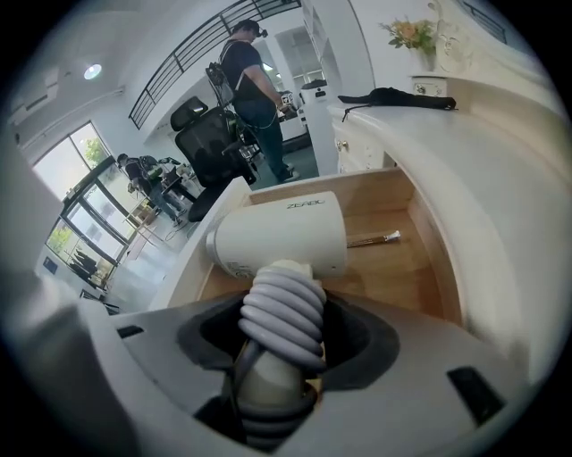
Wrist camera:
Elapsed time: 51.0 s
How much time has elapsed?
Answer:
The elapsed time is 51.0 seconds.
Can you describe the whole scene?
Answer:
A gripper holds a white hair dryer at an open drawer in a cream-coloured dresser, with a small brush lying inside the drawer. A black item and a vase of flowers sit on the dresser. Behind it is a bright room with people wearing backpacks, a black office chair and large glass doors.
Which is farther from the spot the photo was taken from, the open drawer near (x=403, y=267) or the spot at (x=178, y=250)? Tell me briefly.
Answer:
The more distant is the spot at (x=178, y=250).
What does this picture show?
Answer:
A white hair dryer with its cord wrapped around the handle is held by a gripper over an open wooden drawer.
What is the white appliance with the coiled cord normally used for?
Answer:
Drying hair
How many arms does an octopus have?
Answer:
Eight arms
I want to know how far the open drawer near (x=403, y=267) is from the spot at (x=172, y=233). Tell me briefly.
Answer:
8.9 feet
